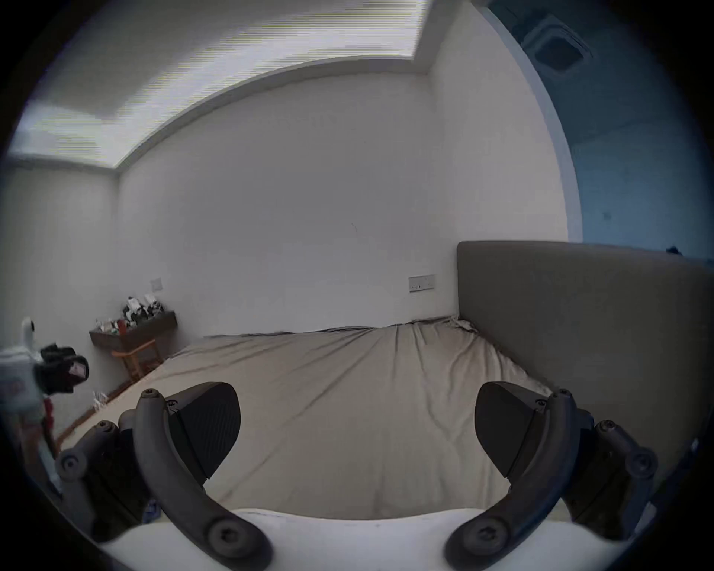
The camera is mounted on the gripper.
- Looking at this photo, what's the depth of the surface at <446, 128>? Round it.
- 110 centimeters
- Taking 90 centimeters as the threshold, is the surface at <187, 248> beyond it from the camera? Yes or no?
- yes
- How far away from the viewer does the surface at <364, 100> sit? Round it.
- 108 centimeters
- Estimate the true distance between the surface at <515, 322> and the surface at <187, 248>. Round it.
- 208 centimeters
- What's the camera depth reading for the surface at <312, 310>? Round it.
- 136 centimeters
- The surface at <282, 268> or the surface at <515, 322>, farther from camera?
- the surface at <282, 268>
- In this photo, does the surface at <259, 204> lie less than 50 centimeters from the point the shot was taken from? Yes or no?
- no
